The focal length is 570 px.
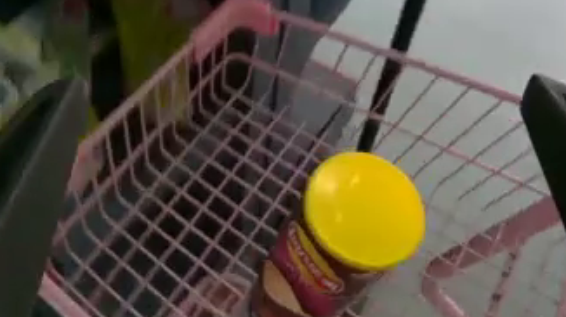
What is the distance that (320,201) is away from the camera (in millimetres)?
334

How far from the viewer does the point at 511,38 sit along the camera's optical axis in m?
1.661

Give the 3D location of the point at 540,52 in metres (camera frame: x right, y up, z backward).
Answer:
(0.730, 0.303, -1.633)

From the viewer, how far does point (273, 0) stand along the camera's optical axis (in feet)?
2.040

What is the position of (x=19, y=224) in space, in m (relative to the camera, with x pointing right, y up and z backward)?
(-0.042, -0.010, -0.089)

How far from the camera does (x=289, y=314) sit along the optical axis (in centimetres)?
41.3

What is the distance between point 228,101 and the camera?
2.067 ft

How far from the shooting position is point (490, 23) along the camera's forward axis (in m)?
1.689

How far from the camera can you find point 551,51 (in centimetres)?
163.4

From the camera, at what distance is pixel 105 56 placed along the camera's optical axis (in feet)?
2.450

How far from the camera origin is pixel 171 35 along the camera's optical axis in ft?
1.968

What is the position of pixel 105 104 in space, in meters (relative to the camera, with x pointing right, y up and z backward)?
(-0.226, 0.068, -0.709)
